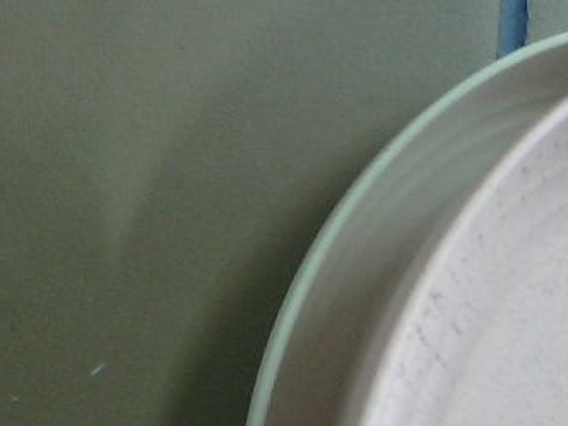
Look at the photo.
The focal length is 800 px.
Measured from the camera, the surface at (151, 271) is 192 mm away.
The surface at (454, 303) appears at a camera distance of 185 mm.
The direct distance between the surface at (127, 408) and the surface at (454, 303) works out to 81 mm.
The estimated depth of the surface at (324, 82) from the camera is 207 mm.
Measured in 3D, the distance from the surface at (151, 271) to the surface at (567, 363) is 106 mm.
